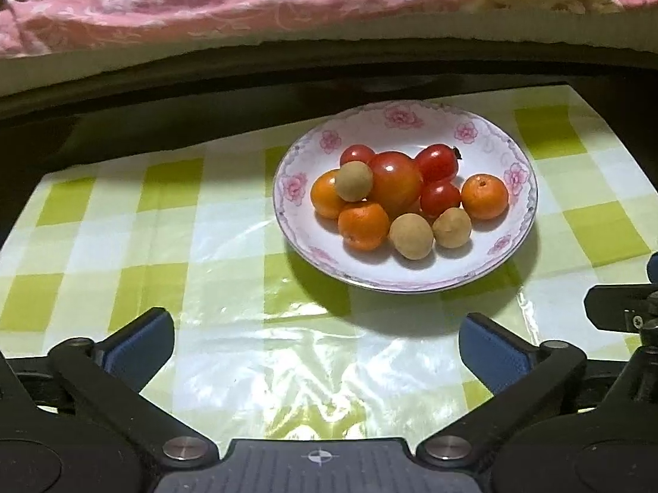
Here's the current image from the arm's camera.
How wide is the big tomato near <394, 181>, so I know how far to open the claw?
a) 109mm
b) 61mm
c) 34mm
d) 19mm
c)
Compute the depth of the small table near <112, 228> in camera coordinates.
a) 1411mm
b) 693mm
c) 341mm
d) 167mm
c)
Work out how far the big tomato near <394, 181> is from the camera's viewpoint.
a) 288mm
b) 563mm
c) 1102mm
a)
